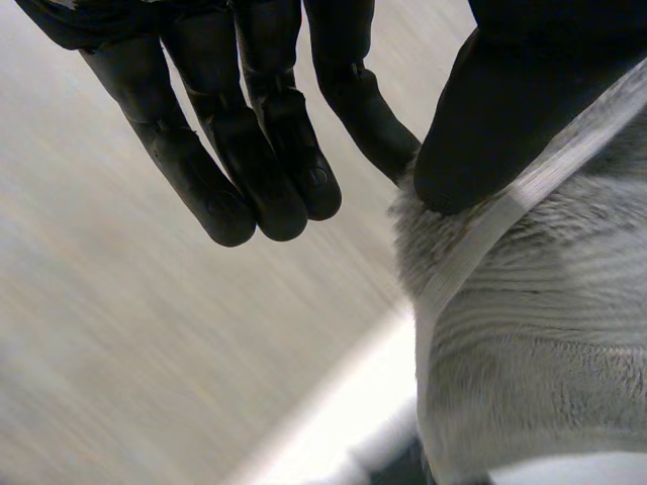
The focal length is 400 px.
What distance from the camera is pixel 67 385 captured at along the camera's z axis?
529 mm

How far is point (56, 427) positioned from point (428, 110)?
736 mm

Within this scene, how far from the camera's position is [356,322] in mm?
653

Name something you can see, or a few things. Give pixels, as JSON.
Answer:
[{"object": "towel", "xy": [526, 334]}]

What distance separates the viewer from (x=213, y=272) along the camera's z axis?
581 millimetres

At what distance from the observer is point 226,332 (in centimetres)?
58.9

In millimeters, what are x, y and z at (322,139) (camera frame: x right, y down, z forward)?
(-2, -168, 628)

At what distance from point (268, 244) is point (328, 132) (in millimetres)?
201

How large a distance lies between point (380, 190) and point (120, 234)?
15.68 inches

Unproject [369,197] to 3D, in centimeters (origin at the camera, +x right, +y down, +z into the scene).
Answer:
(7.4, -8.0, 65.3)

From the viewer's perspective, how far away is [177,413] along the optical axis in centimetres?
57.2

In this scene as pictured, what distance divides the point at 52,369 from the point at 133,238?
0.661ft

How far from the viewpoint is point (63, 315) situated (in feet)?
1.723

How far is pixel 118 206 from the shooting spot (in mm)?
542

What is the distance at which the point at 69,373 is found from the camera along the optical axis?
529 millimetres
